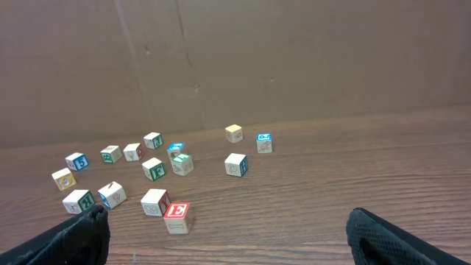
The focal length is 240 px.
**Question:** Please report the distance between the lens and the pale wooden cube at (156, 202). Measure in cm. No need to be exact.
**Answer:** approximately 36 cm

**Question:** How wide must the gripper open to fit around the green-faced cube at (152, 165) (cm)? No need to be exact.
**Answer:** approximately 4 cm

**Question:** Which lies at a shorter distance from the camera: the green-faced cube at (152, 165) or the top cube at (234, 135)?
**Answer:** the green-faced cube

